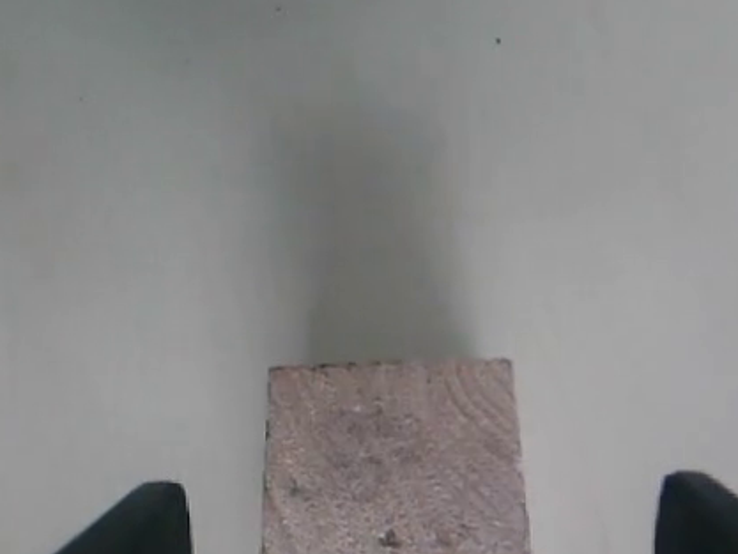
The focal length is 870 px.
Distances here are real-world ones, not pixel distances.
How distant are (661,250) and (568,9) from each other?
0.092m

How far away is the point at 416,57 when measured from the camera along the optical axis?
0.280 metres

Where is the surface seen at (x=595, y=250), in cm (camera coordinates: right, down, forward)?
(6.5, -0.8, 24.6)

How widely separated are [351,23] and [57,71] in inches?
3.71

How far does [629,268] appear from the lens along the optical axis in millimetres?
243

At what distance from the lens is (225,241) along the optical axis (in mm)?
254

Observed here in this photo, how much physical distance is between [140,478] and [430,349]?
8.2cm

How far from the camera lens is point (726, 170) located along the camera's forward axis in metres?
0.256

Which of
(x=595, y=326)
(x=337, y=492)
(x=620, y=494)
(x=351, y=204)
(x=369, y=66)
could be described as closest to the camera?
(x=337, y=492)

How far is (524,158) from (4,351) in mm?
157

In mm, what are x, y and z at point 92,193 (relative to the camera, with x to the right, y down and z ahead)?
(-81, -24, 264)

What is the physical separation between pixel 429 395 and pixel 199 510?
77 mm

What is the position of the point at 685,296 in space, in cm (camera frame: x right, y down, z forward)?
(8.8, 0.5, 23.8)

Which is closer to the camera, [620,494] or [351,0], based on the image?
[620,494]

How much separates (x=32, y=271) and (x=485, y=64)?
15.0cm

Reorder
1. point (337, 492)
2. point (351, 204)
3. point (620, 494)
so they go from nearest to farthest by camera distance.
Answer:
point (337, 492), point (620, 494), point (351, 204)

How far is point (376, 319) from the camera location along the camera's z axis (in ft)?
0.790

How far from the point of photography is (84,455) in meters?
0.227

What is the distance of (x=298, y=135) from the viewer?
0.269 metres

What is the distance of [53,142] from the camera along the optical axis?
0.273m

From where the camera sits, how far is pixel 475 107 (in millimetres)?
271

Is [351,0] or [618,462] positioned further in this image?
[351,0]
